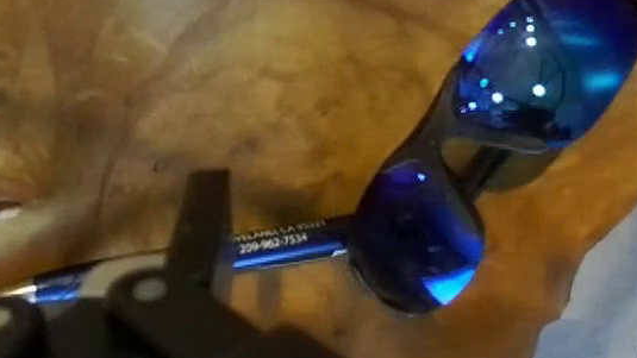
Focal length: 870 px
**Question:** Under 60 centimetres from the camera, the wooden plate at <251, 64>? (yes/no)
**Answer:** yes

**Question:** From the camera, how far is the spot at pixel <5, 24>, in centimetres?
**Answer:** about 21.1 centimetres

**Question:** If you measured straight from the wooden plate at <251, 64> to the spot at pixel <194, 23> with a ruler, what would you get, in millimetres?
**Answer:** about 25 millimetres

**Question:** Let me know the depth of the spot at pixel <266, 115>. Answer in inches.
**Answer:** about 11.0 inches

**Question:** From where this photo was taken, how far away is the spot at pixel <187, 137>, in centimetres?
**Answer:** about 27.2 centimetres

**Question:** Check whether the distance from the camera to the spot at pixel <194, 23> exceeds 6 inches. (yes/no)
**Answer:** yes

